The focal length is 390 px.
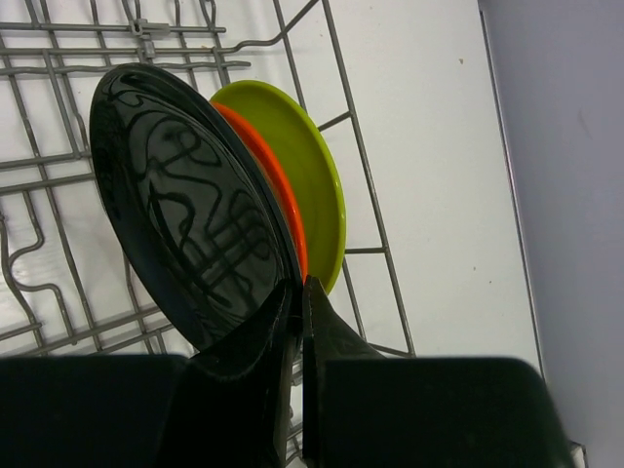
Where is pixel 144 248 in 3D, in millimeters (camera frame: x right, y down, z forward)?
(-90, 6, 205)

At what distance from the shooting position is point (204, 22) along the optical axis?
0.31 m

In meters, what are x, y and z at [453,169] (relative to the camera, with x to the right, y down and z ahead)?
(0.168, -0.081, 0.463)

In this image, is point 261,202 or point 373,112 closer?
point 261,202

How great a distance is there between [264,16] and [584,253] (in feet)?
1.64

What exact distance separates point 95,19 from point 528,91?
0.53m

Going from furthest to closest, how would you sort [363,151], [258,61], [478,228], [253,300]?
[478,228] → [258,61] → [363,151] → [253,300]

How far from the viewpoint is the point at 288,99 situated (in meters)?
0.20

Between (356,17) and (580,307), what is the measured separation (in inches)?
19.20

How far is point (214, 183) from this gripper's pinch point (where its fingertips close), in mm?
57

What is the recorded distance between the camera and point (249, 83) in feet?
0.70

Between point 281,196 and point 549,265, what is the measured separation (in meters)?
0.53

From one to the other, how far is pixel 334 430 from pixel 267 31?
0.37 meters

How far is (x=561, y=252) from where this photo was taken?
54.3cm

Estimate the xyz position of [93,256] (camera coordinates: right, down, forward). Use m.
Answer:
(-0.149, 0.014, 0.258)

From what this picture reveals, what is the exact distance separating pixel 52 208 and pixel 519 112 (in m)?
0.58

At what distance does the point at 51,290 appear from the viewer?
0.803ft

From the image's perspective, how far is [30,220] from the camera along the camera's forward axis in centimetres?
24.0

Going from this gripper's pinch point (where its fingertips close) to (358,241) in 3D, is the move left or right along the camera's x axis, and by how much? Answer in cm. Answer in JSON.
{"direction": "right", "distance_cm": 4.9}

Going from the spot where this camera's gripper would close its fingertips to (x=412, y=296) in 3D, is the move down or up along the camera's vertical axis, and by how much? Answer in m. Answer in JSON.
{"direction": "down", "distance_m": 0.046}

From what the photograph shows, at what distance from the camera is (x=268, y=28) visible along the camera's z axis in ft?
1.11

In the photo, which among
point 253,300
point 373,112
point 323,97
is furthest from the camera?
point 373,112

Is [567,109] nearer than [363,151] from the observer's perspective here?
No

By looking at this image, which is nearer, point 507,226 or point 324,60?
point 324,60

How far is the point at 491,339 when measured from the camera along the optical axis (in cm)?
48.5

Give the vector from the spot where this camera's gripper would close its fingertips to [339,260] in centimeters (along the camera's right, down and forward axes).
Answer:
(1.9, -0.7, 5.4)

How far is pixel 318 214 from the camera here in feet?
0.66
